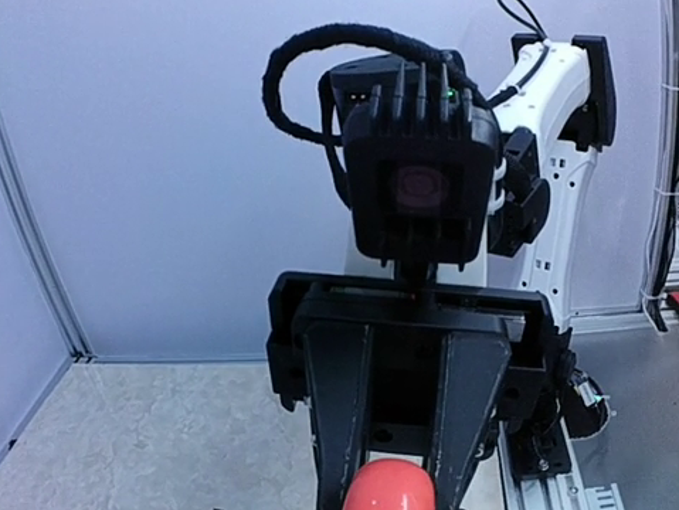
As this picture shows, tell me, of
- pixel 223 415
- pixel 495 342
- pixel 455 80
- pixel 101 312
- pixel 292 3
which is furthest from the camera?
pixel 101 312

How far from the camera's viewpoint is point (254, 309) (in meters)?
0.80

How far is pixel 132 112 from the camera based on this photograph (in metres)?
0.66

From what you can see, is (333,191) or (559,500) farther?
(333,191)

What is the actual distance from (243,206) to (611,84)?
51.0 centimetres

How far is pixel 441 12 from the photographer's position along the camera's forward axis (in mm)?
569

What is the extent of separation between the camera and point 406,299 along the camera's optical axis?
0.546 ft

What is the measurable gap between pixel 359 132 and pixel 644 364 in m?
0.68

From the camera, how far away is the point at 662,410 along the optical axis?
1.735 feet

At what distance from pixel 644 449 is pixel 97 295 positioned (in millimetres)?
876

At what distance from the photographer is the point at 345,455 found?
127mm

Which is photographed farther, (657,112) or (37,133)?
(37,133)

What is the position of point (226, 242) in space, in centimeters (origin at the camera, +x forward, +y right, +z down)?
(74.7, -17.2, -1.9)

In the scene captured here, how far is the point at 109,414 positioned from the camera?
0.68 m

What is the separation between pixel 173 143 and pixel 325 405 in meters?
0.62

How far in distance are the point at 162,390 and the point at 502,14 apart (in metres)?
0.72

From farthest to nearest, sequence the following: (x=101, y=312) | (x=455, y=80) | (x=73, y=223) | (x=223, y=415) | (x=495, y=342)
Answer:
(x=101, y=312)
(x=73, y=223)
(x=223, y=415)
(x=495, y=342)
(x=455, y=80)

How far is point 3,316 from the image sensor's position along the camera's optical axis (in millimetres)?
695

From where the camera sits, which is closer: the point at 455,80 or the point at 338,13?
the point at 455,80

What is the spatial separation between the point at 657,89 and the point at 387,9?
0.38 metres

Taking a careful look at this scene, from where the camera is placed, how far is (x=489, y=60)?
59.0 cm

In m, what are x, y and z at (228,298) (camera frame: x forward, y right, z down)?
(0.792, -0.178, 0.069)

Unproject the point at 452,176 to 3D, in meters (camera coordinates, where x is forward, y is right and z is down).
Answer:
(0.114, 0.026, -0.018)
